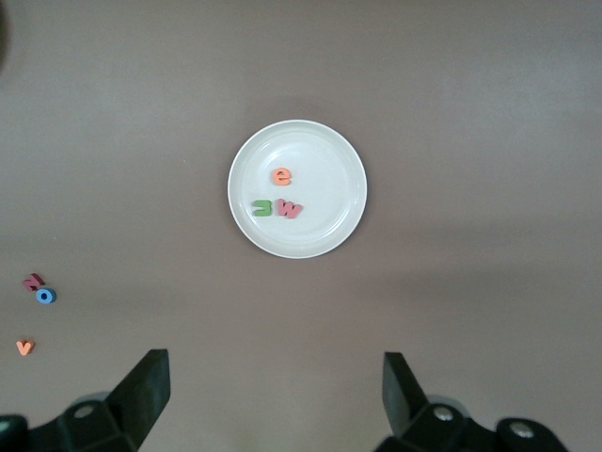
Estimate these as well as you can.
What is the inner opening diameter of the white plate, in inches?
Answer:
7.4
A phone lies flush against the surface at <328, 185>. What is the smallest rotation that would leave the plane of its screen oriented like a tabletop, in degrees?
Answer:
3
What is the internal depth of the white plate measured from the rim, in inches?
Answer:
0.7
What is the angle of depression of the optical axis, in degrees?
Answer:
79
